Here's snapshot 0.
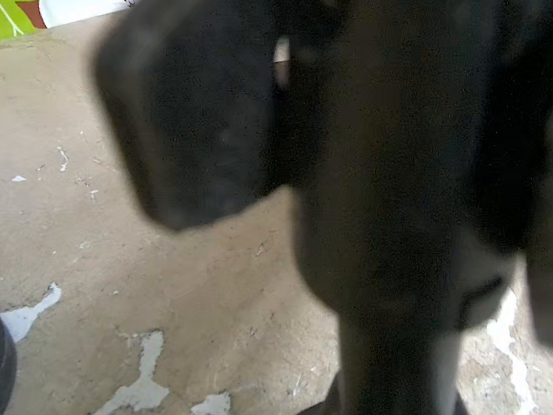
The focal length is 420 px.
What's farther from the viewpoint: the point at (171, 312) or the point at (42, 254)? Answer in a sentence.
Between the point at (42, 254) and the point at (171, 312), the one that lies farther from the camera is the point at (42, 254).
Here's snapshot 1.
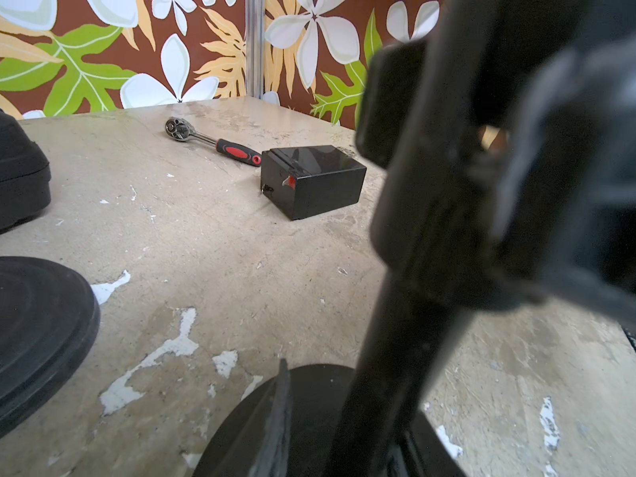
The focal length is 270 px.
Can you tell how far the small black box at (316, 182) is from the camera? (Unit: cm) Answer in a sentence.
The small black box at (316, 182) lies at roughly 26.9 cm from the camera.
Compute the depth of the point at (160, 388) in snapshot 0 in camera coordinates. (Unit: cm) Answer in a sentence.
The camera sees the point at (160, 388) in snapshot 0 at a depth of 18.9 cm.
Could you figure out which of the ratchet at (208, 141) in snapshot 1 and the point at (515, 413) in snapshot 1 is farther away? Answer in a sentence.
Between the ratchet at (208, 141) in snapshot 1 and the point at (515, 413) in snapshot 1, the one lying at greater depth is the ratchet at (208, 141) in snapshot 1.
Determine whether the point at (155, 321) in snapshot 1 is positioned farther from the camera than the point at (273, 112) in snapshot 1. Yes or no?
no
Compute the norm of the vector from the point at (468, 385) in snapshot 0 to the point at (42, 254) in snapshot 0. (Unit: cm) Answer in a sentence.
The point at (468, 385) in snapshot 0 and the point at (42, 254) in snapshot 0 are 21.1 cm apart.
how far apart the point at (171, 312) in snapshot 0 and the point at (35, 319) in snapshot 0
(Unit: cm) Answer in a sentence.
As the crow flies, the point at (171, 312) in snapshot 0 to the point at (35, 319) in snapshot 0 is 5.4 cm.
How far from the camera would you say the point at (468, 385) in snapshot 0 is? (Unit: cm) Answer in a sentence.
The point at (468, 385) in snapshot 0 is at a depth of 16.8 cm.
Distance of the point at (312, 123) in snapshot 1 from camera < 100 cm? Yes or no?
yes
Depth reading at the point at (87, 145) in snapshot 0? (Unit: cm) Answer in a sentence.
Relative to the camera, the point at (87, 145) in snapshot 0 sits at a depth of 33.1 cm.
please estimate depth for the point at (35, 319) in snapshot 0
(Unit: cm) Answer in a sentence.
Along the camera's viewing axis, the point at (35, 319) in snapshot 0 is 22.2 cm out.
